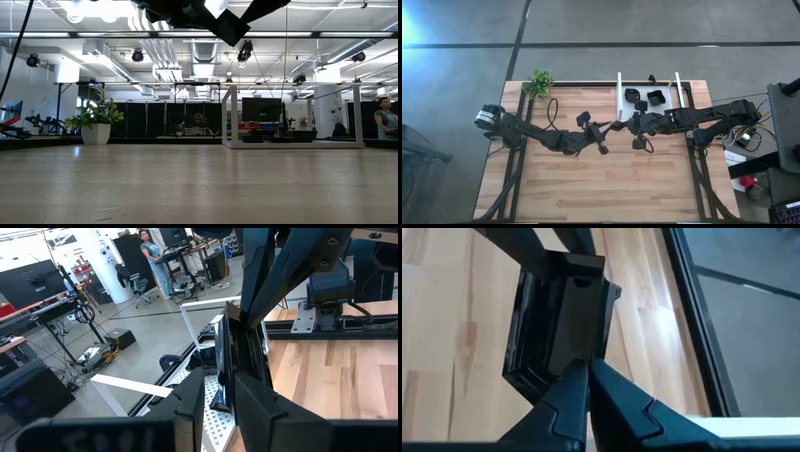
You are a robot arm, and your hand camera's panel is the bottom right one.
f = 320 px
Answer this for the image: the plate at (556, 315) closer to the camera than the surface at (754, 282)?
yes
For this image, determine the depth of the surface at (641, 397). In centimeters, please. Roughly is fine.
8 cm
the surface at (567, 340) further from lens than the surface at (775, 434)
no
